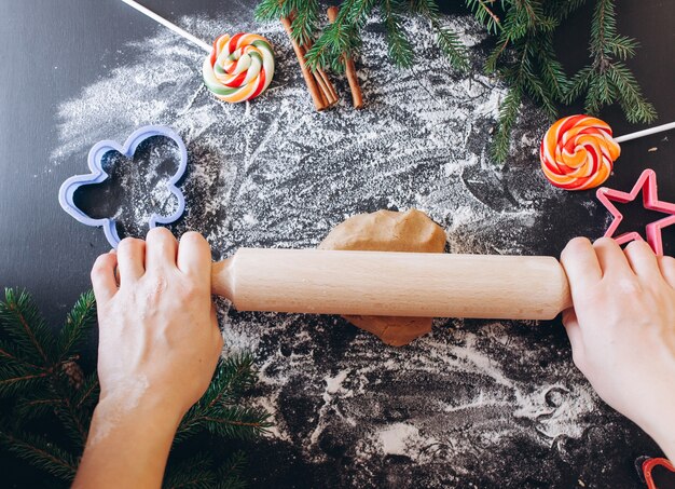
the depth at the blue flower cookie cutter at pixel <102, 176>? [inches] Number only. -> 24.5
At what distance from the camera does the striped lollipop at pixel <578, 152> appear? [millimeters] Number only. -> 617
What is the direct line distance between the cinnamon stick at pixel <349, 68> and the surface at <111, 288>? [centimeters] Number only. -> 24.5
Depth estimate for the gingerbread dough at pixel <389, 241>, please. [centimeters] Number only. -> 58.8
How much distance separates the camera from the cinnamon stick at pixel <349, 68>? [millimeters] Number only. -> 633
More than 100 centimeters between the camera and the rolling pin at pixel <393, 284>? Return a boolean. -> False
